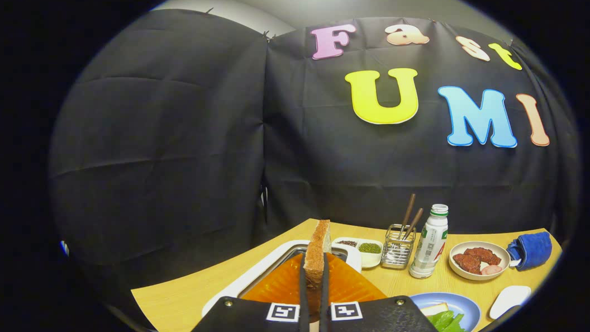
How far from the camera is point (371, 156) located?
712mm

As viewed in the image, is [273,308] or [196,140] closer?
[273,308]

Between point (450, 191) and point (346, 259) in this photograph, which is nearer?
point (346, 259)

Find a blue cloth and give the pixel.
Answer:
(531, 250)

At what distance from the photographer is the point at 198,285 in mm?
303

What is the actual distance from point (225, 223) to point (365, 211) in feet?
2.118

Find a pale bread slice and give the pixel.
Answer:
[434, 309]

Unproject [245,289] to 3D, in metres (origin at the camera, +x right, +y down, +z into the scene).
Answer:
(-0.057, 0.144, 0.144)

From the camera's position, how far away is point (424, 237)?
286 millimetres

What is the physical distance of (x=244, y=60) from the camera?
33.04 inches

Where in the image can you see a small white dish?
(509, 300)

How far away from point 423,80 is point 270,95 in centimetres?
80.1

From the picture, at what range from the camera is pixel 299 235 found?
2.050 feet

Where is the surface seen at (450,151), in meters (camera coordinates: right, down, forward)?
(0.605, -0.086, 0.532)

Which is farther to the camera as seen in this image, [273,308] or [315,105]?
[315,105]

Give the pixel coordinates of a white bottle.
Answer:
[429, 243]

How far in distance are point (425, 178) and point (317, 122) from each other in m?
0.557

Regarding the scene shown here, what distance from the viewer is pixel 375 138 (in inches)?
27.73

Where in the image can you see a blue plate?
[467,304]

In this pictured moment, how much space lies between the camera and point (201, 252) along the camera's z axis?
0.666 meters

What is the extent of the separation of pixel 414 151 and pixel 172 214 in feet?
3.320

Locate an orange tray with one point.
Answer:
(285,285)

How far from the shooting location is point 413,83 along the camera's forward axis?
60.8 centimetres
